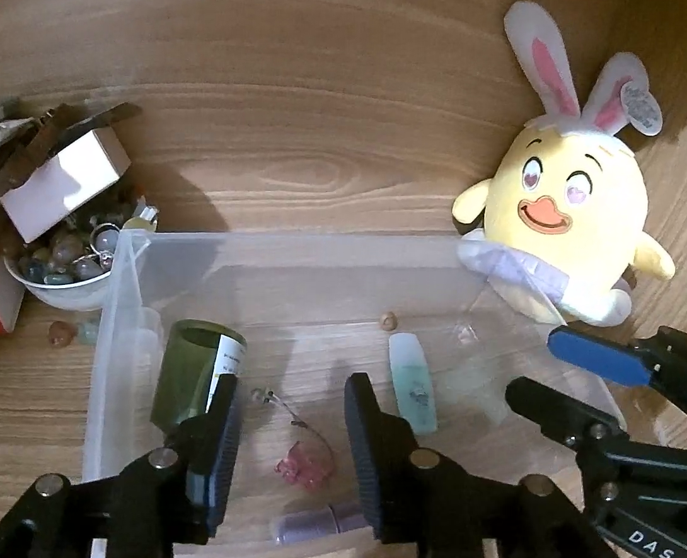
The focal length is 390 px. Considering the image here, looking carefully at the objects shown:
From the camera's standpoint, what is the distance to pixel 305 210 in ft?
1.08

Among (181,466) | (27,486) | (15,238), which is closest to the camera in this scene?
(181,466)

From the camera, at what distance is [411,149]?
32.5 cm

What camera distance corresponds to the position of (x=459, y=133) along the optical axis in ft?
1.08

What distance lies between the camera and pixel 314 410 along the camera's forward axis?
0.22 metres

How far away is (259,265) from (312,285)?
3.9 cm

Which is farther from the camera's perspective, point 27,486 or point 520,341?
point 520,341

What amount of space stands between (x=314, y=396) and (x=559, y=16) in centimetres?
39.5

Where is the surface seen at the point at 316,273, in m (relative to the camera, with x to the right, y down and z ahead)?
(-0.017, -0.003, 0.234)

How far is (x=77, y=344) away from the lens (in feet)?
0.67

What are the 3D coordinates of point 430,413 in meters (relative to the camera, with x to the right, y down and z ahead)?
(0.054, 0.081, 0.221)

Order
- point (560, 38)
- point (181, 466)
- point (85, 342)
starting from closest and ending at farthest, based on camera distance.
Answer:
point (181, 466) < point (85, 342) < point (560, 38)

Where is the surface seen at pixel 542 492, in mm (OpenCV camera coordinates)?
(43, 43, 64)

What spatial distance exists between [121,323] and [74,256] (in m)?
0.07

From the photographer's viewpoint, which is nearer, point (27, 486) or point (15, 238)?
point (27, 486)

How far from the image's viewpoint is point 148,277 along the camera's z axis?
0.648ft

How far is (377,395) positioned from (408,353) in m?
0.04

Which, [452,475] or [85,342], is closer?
[452,475]

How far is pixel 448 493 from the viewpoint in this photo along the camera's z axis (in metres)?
0.07

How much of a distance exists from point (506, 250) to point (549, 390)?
15.2cm

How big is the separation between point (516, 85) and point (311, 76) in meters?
0.20

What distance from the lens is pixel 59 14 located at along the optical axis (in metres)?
0.15

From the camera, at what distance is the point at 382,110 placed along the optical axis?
11.46 inches
